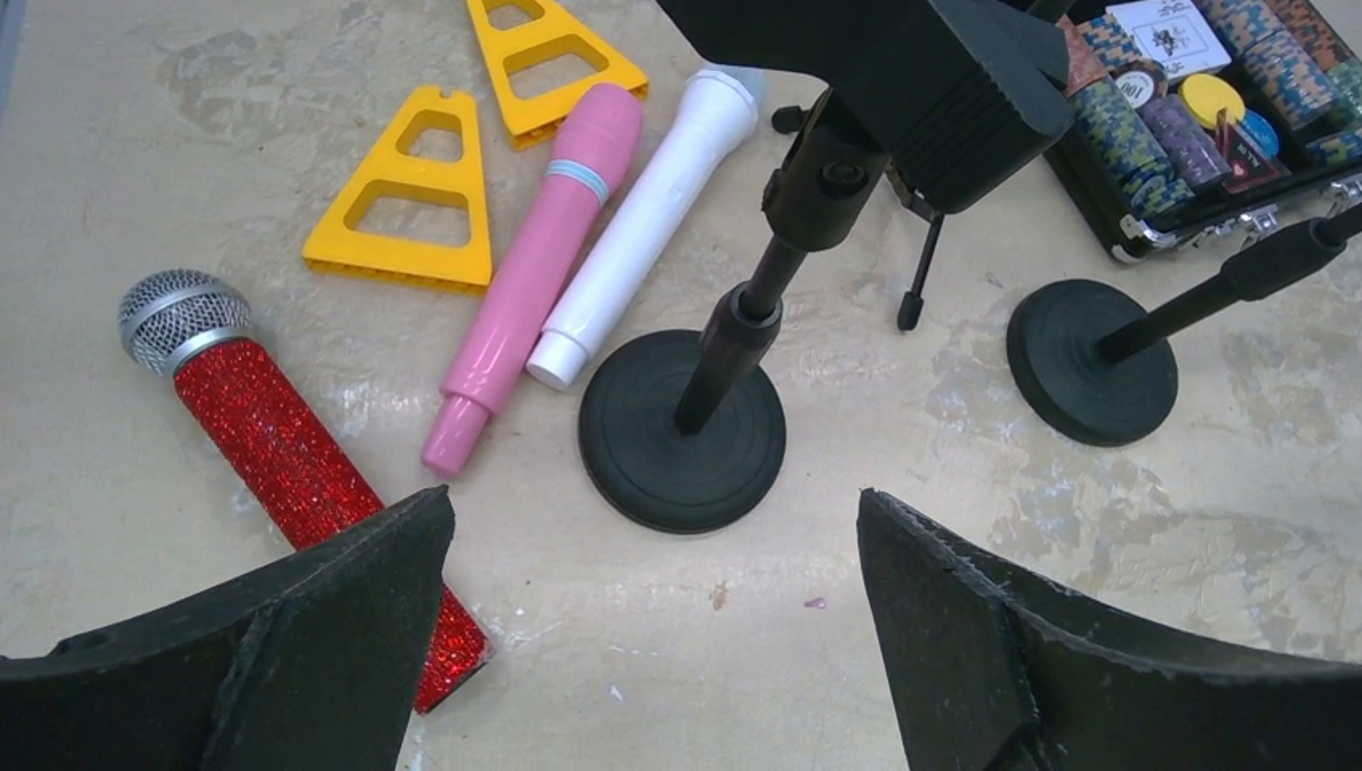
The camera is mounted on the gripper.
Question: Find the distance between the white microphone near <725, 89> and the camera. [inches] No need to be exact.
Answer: It's about 16 inches away.

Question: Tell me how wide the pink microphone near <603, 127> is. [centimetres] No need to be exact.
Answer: I'd estimate 3 centimetres.

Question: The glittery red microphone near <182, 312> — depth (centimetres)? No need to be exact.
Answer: It's 30 centimetres away.

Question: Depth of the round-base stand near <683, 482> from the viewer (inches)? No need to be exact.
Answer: That's 14 inches.

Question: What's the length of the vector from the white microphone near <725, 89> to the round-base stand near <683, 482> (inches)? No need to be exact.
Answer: It comes to 9 inches.

